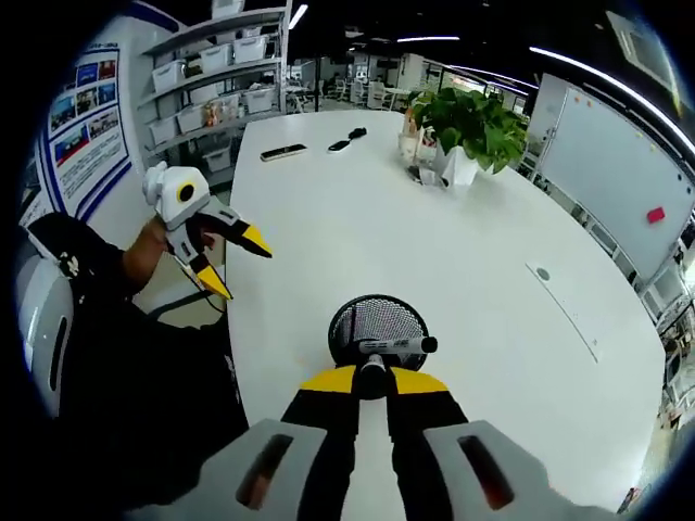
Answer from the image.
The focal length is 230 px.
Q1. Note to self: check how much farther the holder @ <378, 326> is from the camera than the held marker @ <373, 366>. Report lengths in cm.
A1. 10.6

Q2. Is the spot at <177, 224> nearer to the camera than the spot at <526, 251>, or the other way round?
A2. spot at <177, 224>

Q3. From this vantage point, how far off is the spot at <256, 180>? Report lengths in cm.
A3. 56.3

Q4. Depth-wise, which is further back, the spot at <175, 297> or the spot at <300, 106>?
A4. spot at <300, 106>

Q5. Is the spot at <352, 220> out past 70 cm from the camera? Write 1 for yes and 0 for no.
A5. 0

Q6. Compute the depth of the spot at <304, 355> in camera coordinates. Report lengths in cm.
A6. 26.5

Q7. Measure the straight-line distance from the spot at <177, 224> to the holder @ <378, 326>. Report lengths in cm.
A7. 27.6

